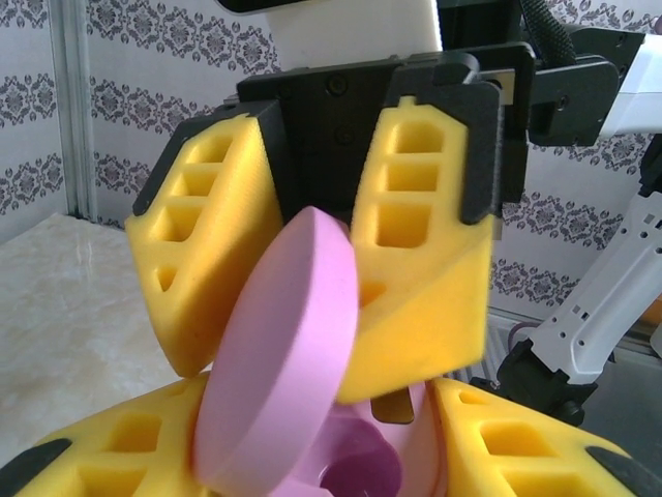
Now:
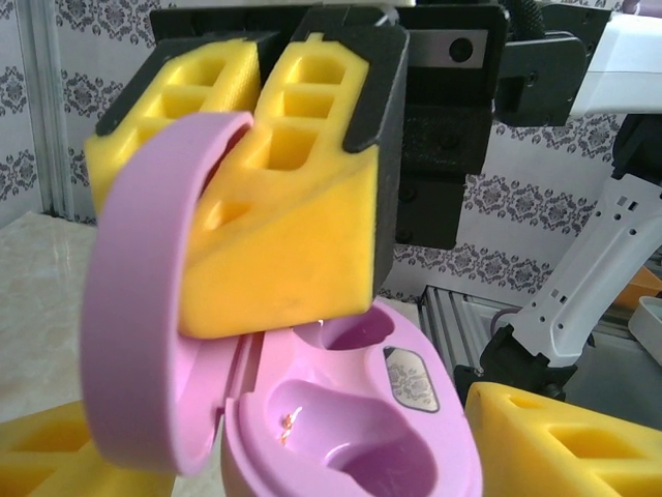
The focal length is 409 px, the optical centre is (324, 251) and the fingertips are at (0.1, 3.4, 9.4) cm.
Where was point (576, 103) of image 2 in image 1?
[606, 123]
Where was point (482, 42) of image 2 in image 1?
[511, 78]
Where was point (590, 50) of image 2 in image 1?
[622, 72]
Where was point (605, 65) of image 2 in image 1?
[637, 87]
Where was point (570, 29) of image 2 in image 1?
[602, 53]
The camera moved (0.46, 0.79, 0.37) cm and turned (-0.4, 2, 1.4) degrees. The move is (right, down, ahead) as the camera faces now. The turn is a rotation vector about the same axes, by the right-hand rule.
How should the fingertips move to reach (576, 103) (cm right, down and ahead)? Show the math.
Same point in image 1: (606, 123)
Lens distortion: small, but the shift is too small to rely on once the turn is undone
Depth by eye ≈ 22.5 cm
Right of the camera ≈ 14.1 cm
Down from the camera ≈ -8.3 cm
From the fingertips = (right, down, depth) − fingertips = (14.1, -8.3, 22.5) − (0.1, 3.4, 9.4) = (14.0, -11.7, 13.1) cm
If I closed now, would that point be between the fingertips? no
